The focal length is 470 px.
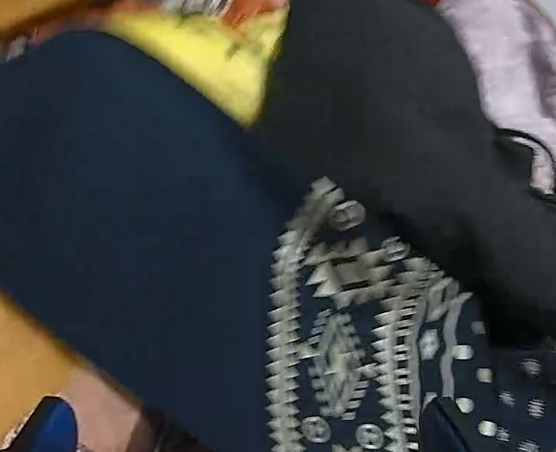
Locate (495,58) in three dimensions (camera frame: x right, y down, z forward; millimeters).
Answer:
(224, -177, 426)

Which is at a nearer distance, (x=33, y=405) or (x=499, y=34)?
(x=33, y=405)

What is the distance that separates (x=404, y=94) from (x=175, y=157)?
135 mm

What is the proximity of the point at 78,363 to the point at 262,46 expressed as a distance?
0.215m

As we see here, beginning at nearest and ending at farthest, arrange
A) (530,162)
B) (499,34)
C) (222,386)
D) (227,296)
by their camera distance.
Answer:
(222,386), (227,296), (530,162), (499,34)

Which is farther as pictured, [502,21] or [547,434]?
[502,21]

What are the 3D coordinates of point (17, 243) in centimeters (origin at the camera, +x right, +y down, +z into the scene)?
(-10.0, 0.5, 16.1)

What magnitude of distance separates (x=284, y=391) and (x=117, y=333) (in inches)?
2.67

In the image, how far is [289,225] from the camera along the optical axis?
21.5 centimetres

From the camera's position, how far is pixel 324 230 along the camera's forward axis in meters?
0.214

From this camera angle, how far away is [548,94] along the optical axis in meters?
0.471

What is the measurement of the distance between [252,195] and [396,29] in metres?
0.161

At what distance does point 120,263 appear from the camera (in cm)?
17.1

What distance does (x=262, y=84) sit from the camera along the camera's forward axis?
0.842 feet

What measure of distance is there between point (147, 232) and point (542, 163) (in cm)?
39.3

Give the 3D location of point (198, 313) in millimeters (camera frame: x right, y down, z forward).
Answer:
(-30, 33, 175)

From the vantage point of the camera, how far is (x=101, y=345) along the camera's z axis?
6.10 inches

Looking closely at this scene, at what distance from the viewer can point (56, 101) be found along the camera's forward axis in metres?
0.190

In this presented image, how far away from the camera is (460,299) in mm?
224

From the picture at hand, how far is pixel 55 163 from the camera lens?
0.585 ft

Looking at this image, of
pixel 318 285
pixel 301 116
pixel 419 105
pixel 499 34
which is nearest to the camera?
pixel 318 285

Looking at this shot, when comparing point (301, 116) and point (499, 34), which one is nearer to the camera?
point (301, 116)

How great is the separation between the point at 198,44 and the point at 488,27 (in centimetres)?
35.9
